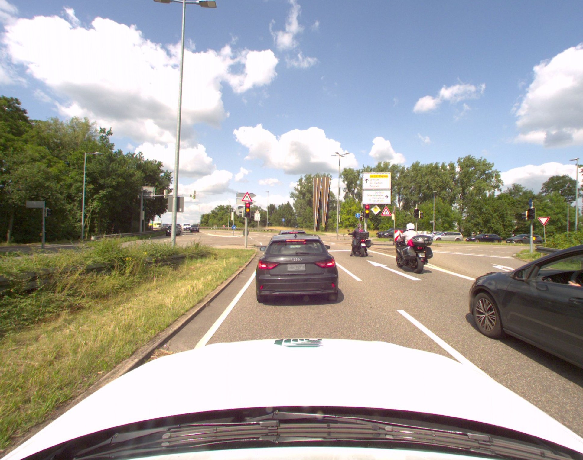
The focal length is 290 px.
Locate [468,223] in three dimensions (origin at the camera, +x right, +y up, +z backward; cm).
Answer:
(4726, 165, -7785)

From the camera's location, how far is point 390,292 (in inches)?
270

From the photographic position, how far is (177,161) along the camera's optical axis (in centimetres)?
1113

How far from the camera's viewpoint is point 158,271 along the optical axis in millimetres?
8134

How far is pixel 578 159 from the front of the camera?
26739 mm

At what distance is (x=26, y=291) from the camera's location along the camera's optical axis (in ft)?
14.5

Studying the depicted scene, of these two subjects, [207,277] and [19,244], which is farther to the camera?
[19,244]

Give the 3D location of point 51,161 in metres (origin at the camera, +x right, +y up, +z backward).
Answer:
(-26.16, 7.42, -32.23)

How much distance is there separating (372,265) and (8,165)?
1079 inches

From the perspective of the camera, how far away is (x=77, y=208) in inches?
1189

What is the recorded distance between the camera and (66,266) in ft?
16.9

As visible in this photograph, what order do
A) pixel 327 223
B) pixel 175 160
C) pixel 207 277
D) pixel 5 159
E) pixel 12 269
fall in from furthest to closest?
1. pixel 327 223
2. pixel 5 159
3. pixel 175 160
4. pixel 207 277
5. pixel 12 269

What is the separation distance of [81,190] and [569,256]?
39.8 meters

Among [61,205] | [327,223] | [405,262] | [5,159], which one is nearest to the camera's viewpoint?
[405,262]

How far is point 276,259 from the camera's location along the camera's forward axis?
587 centimetres

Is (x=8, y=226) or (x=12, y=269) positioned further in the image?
(x=8, y=226)

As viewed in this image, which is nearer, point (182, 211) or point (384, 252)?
point (182, 211)

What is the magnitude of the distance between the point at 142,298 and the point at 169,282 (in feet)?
5.34

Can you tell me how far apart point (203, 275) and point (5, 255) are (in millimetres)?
4408

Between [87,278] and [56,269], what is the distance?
622 mm

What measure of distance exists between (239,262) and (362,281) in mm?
5812

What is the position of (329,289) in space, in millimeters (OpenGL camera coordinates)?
(748, -1160, -5760)

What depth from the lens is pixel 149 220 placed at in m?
65.7
